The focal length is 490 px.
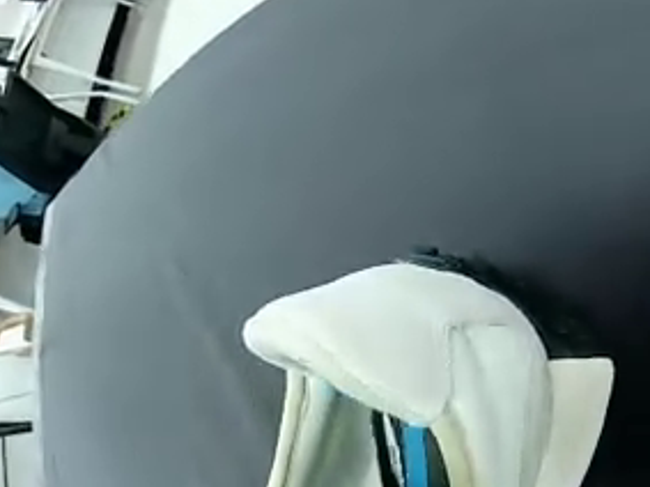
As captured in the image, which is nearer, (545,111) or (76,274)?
(545,111)

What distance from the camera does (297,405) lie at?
151mm

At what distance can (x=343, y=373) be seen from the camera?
0.10m

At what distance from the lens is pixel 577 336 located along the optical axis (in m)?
0.17

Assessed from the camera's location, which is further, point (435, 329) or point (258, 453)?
point (258, 453)

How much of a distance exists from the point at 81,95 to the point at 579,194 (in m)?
3.24

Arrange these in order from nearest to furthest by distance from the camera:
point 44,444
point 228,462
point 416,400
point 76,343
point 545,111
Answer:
point 416,400 < point 545,111 < point 228,462 < point 76,343 < point 44,444

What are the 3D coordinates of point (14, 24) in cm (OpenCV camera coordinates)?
(-214.0, -175.1, 272.0)

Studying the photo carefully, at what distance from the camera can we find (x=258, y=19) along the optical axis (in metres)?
0.39

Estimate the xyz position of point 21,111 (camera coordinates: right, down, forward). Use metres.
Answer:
(-1.251, -0.648, 1.729)

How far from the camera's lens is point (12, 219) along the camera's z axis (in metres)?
2.02

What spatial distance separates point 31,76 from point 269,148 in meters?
3.10

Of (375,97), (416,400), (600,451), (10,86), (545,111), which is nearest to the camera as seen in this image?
(416,400)

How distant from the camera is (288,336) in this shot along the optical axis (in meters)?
0.11

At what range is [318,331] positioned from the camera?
0.342ft

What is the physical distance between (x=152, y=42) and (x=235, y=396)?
3.14 m

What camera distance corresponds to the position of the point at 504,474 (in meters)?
0.10

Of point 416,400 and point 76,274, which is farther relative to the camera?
point 76,274

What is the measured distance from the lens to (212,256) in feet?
1.14

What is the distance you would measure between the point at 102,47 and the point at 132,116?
3.42m

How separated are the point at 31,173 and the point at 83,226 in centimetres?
157.2

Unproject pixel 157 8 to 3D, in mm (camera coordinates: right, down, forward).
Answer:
(-1150, -1754, 3045)

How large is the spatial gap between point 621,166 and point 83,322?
22.32 inches
